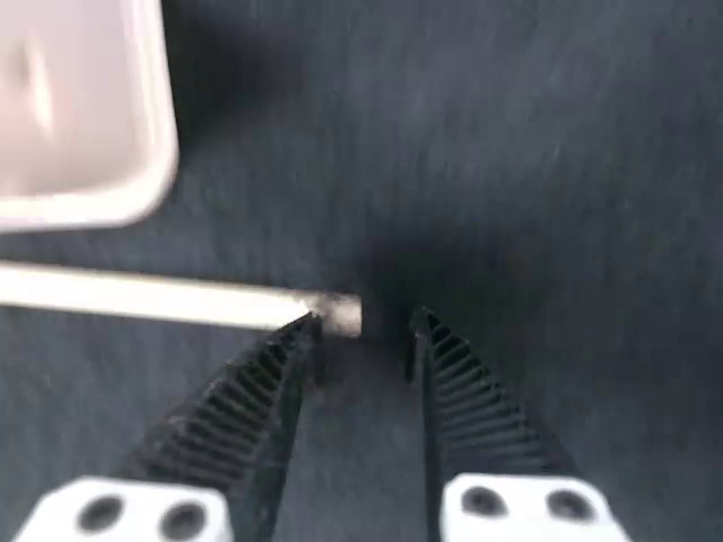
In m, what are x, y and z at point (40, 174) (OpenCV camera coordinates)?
(-0.076, -0.021, 0.125)

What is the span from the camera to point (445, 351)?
0.11 meters

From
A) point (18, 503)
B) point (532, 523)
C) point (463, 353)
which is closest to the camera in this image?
point (532, 523)

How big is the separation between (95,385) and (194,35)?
0.298 ft

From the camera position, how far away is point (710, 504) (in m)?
0.13

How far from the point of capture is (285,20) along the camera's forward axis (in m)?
0.12

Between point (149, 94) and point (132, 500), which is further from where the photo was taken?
point (149, 94)

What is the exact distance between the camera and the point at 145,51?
117mm

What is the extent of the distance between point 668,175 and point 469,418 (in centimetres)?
7.1

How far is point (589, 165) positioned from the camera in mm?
115

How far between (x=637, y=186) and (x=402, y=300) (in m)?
0.06

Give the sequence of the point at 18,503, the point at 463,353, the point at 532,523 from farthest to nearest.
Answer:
1. the point at 18,503
2. the point at 463,353
3. the point at 532,523

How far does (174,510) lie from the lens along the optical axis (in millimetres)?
74

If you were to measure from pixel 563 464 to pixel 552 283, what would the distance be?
4.8cm

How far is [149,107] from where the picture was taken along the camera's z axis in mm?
119

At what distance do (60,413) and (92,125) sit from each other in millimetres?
76

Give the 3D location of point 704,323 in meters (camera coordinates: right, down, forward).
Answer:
(0.080, 0.014, 0.118)

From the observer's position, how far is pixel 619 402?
0.13 meters

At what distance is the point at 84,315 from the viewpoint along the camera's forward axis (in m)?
0.13

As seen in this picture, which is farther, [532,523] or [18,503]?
[18,503]

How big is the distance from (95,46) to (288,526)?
0.13 metres

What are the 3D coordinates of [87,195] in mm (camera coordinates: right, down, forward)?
(-65, -16, 125)

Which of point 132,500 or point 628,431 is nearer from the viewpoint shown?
point 132,500
